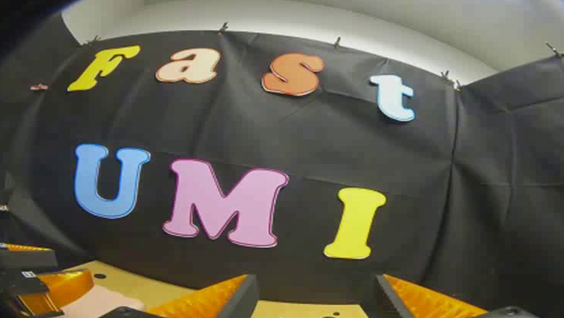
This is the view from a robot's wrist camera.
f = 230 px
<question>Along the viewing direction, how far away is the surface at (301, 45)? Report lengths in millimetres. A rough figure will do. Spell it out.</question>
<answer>eight hundred twenty-three millimetres</answer>
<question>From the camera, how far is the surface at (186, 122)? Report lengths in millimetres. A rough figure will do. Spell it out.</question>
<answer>seven hundred seventy-two millimetres</answer>
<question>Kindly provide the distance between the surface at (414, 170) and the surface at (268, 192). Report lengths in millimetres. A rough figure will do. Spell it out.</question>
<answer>five hundred twenty-four millimetres</answer>
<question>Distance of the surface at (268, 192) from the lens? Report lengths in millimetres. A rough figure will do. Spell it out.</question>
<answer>seven hundred eight millimetres</answer>
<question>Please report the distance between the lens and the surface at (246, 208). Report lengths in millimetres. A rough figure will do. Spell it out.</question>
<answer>seven hundred millimetres</answer>
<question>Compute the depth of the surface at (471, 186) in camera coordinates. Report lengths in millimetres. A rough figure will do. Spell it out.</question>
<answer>six hundred forty-three millimetres</answer>
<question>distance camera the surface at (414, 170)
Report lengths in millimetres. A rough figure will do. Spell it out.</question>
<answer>seven hundred forty millimetres</answer>
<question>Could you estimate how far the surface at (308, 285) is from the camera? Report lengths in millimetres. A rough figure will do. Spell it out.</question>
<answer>six hundred seventy-six millimetres</answer>
